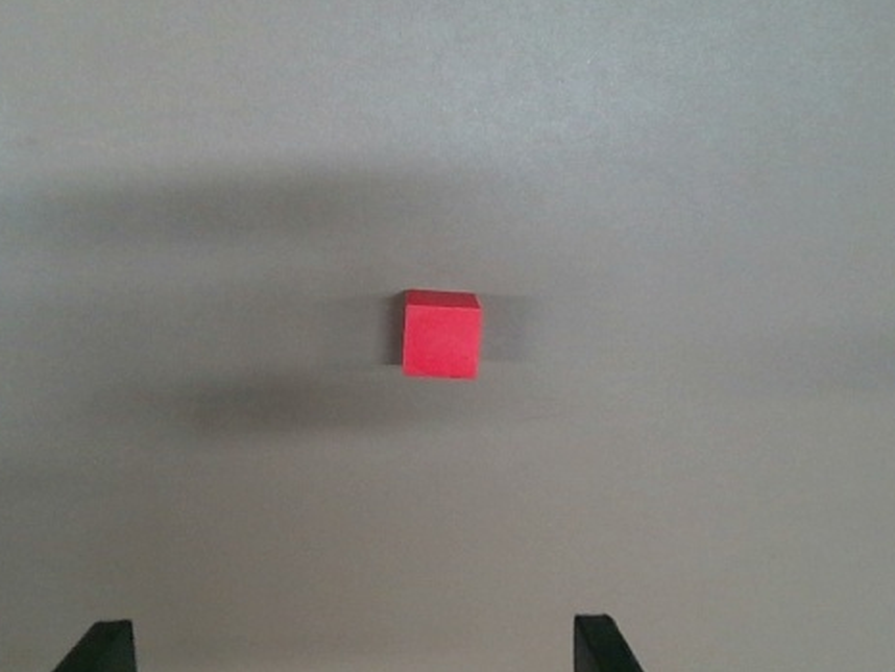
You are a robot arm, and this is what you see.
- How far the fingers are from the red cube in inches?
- 7.9 inches.
